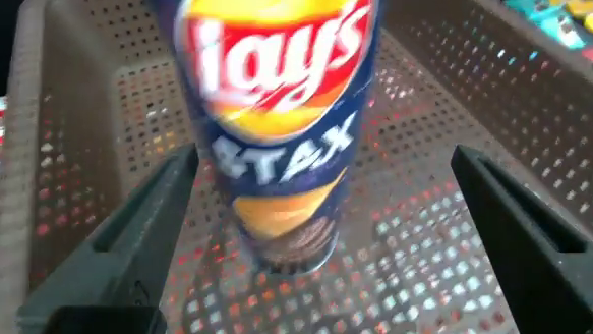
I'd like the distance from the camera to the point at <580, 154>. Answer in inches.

8.8 inches.

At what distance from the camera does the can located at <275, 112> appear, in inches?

3.6 inches.

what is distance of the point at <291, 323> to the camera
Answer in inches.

8.0 inches.

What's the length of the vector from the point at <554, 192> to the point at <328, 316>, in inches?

7.6 inches.

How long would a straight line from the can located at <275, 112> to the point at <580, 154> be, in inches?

9.4 inches.

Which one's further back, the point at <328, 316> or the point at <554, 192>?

The point at <554, 192>.

